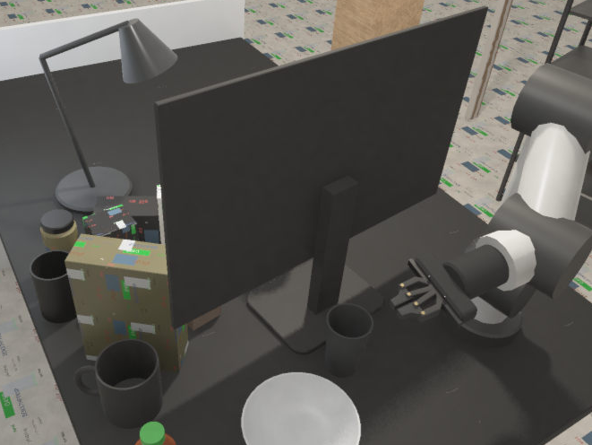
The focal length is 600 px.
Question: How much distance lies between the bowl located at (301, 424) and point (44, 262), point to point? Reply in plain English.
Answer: 51.5 cm

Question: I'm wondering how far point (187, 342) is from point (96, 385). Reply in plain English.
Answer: Approximately 16.0 cm.

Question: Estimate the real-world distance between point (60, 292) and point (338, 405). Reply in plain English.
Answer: Best guess: 49.1 cm.

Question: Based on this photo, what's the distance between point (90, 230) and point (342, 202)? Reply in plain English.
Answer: I'd say 45.5 cm.

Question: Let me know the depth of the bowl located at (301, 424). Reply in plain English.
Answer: 91.6 cm or so.

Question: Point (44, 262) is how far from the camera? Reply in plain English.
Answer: 102.2 cm or so.

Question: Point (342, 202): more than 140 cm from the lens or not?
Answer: Nope.

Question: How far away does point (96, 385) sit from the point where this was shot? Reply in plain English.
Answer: Around 94.2 cm.

